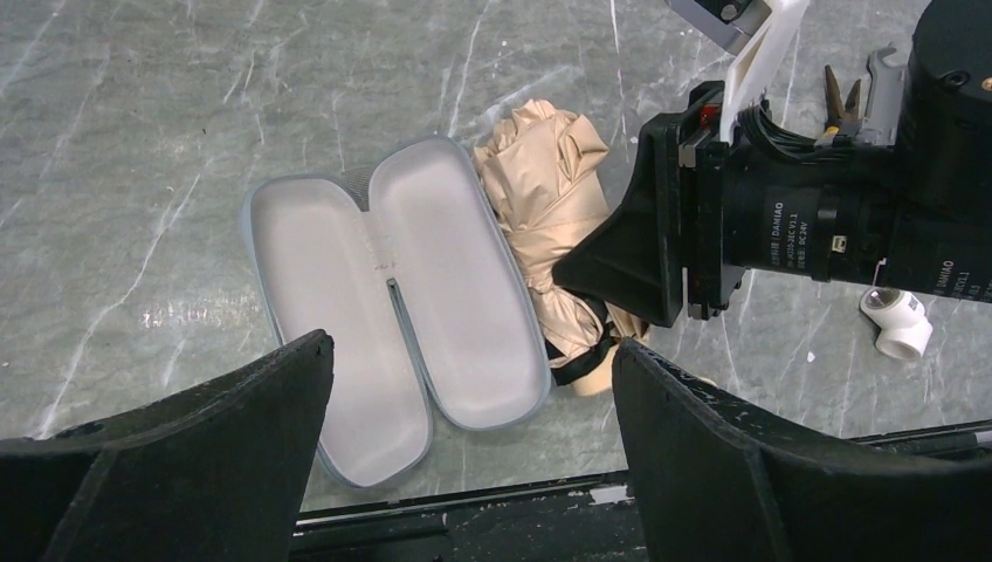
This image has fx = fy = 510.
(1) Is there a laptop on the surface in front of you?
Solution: No, there is no laptop in view.
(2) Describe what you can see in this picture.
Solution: An open grey case lies on a grey marbled surface beside a crumpled beige fabric item, with a black robot arm reaching in from the right and some tools and a white pipe fitting nearby.
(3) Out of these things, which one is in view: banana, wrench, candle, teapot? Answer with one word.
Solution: Wrench
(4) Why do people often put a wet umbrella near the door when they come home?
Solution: They leave it there so it can drip dry without wetting the rest of the house.
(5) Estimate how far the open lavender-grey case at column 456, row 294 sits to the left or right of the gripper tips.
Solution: Left by 21 millimetres.
